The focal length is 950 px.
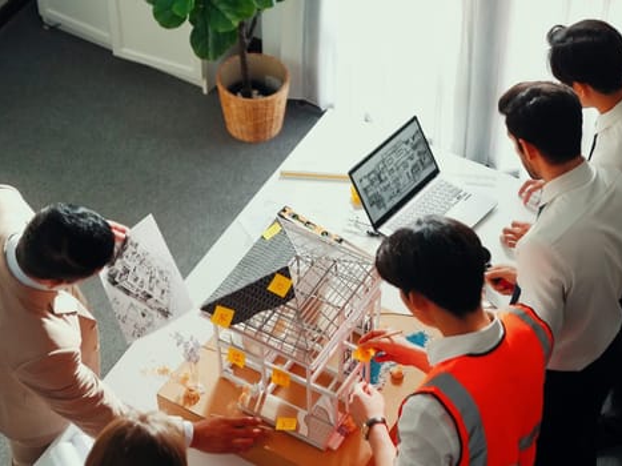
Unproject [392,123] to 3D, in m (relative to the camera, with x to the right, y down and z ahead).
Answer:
(0.37, -0.51, 4.38)

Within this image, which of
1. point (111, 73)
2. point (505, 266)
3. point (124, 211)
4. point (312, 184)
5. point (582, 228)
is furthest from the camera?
point (111, 73)

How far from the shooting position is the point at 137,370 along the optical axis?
2.57 metres

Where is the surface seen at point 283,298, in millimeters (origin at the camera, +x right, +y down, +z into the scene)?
(-62, 147, 2112)

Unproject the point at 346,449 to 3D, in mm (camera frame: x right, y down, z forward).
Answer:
(85, 513, 2253)

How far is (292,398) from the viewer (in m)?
2.32

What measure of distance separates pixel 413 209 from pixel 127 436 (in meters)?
1.53

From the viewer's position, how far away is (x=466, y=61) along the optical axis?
3968 millimetres

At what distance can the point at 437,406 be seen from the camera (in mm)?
1836

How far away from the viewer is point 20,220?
92.3 inches

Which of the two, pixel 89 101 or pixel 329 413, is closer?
pixel 329 413

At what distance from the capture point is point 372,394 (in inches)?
89.0

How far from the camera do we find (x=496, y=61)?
12.9 feet

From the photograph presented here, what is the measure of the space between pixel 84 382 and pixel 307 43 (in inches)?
103

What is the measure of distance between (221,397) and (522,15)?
2.20 metres

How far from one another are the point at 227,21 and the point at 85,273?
6.91 ft

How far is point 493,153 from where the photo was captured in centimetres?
420

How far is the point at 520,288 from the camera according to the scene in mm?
2393

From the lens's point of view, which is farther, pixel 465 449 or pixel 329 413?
pixel 329 413

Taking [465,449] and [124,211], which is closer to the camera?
[465,449]

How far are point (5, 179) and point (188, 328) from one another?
6.42 ft

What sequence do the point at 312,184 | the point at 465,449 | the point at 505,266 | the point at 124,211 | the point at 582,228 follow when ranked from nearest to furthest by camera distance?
the point at 465,449
the point at 582,228
the point at 505,266
the point at 312,184
the point at 124,211

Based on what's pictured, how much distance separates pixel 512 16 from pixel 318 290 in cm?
203
